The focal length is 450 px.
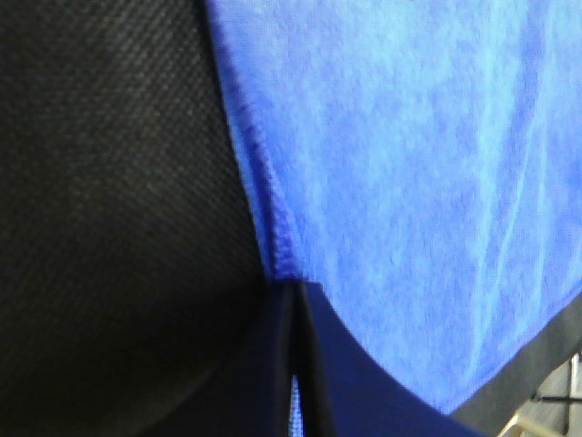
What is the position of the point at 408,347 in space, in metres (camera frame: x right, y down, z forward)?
(0.044, 0.055, 0.168)

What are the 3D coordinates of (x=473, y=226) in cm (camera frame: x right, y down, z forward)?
(7.7, 1.2, 18.9)

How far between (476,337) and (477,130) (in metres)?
0.09

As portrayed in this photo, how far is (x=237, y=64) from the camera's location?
4.18 inches

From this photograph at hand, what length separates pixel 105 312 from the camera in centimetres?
9.3

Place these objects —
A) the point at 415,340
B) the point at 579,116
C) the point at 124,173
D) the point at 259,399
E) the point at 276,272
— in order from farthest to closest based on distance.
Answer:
the point at 579,116, the point at 415,340, the point at 276,272, the point at 124,173, the point at 259,399

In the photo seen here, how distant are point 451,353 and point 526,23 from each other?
0.482 feet

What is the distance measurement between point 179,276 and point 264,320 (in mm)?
23

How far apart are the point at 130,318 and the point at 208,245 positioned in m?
0.02

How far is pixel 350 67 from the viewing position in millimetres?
132

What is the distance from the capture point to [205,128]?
10.3 centimetres

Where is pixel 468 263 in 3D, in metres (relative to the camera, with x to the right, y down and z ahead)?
(0.076, 0.027, 0.190)

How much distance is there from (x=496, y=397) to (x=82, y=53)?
243 mm

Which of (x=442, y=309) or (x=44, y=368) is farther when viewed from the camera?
(x=442, y=309)

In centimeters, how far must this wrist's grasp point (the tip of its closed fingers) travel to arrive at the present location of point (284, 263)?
1.4

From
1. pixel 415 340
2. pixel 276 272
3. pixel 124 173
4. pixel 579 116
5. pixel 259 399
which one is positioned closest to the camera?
pixel 259 399

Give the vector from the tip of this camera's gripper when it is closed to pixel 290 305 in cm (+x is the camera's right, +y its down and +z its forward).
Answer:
(0.0, -0.7, -1.7)

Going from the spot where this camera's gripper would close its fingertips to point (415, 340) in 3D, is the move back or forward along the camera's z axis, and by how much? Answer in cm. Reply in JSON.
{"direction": "forward", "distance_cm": 4.9}

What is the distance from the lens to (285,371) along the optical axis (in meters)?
0.08

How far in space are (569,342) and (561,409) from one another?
2.86 metres

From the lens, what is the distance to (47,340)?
86 millimetres

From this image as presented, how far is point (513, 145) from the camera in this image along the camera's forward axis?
20.5 centimetres

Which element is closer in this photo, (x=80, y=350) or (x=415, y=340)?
(x=80, y=350)

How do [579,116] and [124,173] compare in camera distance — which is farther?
[579,116]

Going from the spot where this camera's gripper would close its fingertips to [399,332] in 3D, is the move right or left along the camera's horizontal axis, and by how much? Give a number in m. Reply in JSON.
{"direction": "right", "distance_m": 0.040}

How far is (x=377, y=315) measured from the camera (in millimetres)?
154

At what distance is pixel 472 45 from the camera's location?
173 mm
